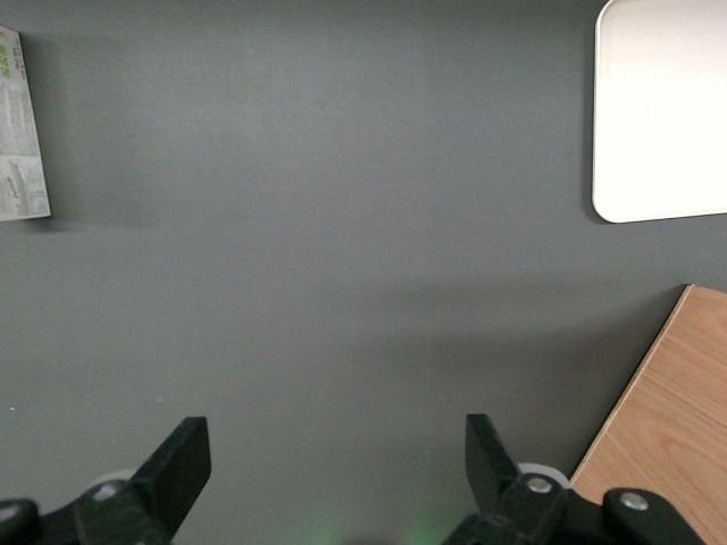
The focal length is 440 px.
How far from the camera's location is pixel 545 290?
23.01 inches

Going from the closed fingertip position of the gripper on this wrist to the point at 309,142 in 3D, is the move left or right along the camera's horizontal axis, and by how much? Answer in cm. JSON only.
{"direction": "left", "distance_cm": 5.8}

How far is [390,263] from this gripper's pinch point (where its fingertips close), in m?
0.420

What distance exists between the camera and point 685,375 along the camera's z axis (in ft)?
1.746

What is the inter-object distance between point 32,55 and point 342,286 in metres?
0.457

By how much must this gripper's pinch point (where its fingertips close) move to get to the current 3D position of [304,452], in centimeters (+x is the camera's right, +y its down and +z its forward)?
(-7.7, 20.0, 47.4)

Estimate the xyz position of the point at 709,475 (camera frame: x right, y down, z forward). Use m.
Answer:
(0.361, 0.207, 0.463)

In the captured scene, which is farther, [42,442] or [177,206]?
[42,442]

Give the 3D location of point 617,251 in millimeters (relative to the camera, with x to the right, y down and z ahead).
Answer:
(328, -35, 574)

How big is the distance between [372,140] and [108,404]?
0.515 metres

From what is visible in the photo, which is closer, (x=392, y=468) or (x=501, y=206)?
(x=501, y=206)

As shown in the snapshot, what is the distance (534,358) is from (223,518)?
0.518m

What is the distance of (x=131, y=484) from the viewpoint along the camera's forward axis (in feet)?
0.354

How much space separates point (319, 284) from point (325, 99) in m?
0.230

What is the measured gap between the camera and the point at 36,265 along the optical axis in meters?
0.572

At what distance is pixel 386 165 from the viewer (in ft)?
1.796

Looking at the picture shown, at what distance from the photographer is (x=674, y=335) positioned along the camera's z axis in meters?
0.571

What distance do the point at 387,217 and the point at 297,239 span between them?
12.0cm

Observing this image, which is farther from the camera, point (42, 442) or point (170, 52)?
point (42, 442)

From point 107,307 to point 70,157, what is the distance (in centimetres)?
19.5

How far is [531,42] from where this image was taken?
0.517m

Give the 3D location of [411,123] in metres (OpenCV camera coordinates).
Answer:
(0.055, -0.190, 0.537)

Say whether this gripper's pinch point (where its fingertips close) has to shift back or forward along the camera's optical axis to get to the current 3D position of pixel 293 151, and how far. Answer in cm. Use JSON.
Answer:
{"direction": "forward", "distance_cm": 37.9}

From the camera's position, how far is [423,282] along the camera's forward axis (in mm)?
581

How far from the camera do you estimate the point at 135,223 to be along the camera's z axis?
56.1 cm
